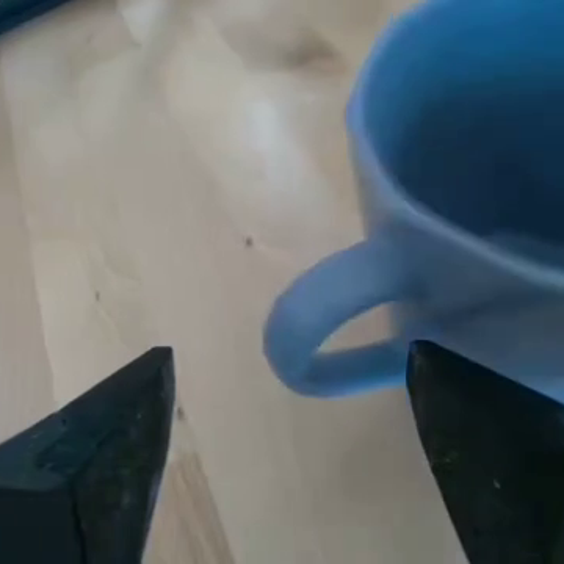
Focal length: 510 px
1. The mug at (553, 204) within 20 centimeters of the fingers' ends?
yep
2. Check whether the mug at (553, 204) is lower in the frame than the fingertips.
nope
